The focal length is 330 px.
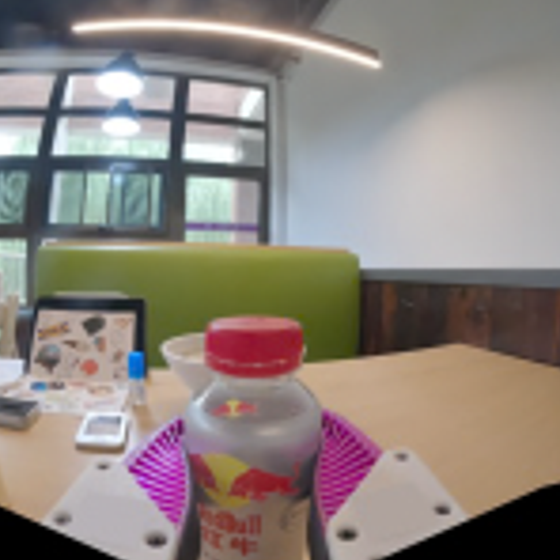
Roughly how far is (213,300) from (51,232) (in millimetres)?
2157

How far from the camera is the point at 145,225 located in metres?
2.712

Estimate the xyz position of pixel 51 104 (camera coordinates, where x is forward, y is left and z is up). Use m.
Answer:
(2.196, 2.102, 1.679)

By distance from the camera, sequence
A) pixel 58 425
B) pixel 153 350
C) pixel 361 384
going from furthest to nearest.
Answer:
pixel 153 350 → pixel 361 384 → pixel 58 425

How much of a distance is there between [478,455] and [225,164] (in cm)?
303.7

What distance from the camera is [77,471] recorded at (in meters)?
0.242

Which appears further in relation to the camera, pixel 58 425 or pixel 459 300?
pixel 459 300

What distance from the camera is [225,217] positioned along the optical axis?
9.701 ft

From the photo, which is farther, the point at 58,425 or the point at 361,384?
the point at 361,384

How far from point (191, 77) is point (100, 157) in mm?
1194

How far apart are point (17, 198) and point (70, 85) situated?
1.220 metres

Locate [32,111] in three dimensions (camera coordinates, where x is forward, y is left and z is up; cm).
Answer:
(210.0, 226.3, 159.8)

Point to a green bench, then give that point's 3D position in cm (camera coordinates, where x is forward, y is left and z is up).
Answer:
(187, 289), at (112.4, 32.3, -3.3)

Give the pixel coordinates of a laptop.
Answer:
[85,346]

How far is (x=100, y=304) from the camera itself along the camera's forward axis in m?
0.592

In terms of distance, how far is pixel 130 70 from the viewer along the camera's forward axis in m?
1.624

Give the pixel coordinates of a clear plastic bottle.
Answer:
(251,452)

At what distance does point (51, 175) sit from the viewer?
2.294 metres

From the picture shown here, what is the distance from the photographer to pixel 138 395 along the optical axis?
0.435 m

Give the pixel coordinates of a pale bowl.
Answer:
(187, 357)

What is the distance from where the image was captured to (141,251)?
1080 millimetres

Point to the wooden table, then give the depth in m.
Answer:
(471,410), 0.412 m
